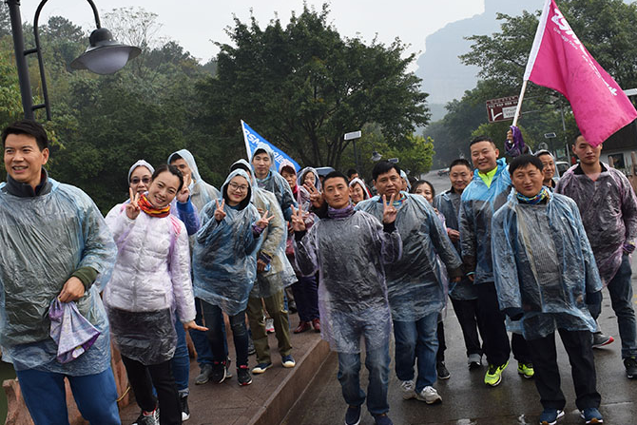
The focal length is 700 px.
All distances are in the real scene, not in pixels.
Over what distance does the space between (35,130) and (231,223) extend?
220 cm

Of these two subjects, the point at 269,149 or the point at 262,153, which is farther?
the point at 269,149

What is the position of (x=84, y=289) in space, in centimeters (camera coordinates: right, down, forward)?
(-103, 34, 304)

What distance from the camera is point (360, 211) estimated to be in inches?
179

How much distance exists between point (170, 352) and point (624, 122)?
3895mm

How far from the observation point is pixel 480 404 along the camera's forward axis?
184 inches

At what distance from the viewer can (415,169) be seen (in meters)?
47.8

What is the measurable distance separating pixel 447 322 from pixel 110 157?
2063cm

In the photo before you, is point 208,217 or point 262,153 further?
point 262,153

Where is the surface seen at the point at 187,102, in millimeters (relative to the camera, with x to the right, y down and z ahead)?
(-7153, -6035, 37726)

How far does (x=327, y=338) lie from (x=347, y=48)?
2621cm

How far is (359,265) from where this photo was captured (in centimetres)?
445

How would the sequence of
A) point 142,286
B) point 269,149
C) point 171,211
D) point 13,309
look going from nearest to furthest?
1. point 13,309
2. point 142,286
3. point 171,211
4. point 269,149

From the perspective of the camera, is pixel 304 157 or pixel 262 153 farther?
pixel 304 157

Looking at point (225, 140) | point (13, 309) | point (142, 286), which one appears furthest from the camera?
point (225, 140)

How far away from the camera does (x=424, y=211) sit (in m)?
4.85

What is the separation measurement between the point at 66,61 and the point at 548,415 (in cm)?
5925

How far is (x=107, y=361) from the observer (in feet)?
10.6

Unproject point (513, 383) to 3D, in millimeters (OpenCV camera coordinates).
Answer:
(1395, 1223, 5065)

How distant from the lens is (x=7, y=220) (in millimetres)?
3014

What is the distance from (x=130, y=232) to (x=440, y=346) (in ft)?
9.01

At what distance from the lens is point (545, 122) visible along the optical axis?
73955 millimetres

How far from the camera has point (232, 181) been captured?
516 centimetres
